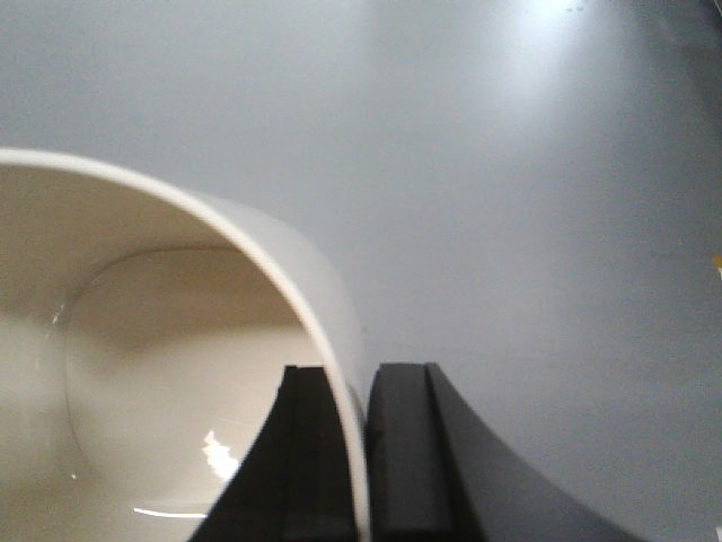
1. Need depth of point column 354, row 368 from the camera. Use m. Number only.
0.12
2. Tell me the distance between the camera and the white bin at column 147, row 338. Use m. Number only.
0.17
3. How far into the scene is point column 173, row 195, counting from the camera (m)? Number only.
0.12
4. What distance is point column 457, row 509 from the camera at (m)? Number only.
0.08
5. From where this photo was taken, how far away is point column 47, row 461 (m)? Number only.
0.16
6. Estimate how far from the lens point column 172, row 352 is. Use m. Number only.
0.17
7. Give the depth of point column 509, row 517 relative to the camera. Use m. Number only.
0.07
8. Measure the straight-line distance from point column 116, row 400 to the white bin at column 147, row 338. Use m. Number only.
0.02
